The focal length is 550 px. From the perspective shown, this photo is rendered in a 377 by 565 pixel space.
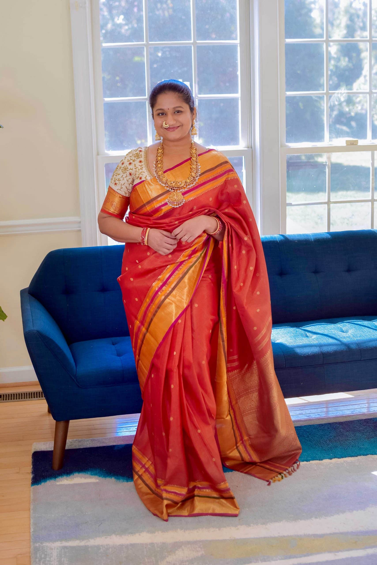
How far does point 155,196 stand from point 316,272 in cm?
128

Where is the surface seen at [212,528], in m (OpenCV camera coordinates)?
(0.09, 0.87, 1.93)

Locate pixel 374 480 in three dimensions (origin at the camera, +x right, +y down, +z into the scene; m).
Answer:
(0.75, 0.80, 2.21)

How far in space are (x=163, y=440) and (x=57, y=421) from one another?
1.82 feet

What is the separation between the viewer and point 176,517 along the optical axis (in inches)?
79.2

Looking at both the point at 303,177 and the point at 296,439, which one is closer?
the point at 296,439

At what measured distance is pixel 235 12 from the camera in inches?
131

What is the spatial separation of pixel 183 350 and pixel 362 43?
2.51m

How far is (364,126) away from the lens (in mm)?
3576

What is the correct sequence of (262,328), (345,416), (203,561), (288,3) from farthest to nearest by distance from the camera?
(288,3), (345,416), (262,328), (203,561)

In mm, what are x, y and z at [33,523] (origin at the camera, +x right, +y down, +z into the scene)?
(-567, 881, 2004)

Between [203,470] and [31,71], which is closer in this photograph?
[203,470]

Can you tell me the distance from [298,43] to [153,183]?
1.81 metres

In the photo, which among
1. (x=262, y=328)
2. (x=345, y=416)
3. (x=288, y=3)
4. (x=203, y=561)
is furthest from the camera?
(x=288, y=3)

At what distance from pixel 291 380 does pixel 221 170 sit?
99 cm

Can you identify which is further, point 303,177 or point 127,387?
point 303,177

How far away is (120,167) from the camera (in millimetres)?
2291

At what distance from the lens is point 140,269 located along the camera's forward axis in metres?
2.21

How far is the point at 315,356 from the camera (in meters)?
2.50

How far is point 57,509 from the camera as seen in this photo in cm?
208

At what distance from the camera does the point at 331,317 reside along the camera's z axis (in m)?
3.07

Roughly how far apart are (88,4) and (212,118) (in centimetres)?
95

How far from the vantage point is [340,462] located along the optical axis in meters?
2.35
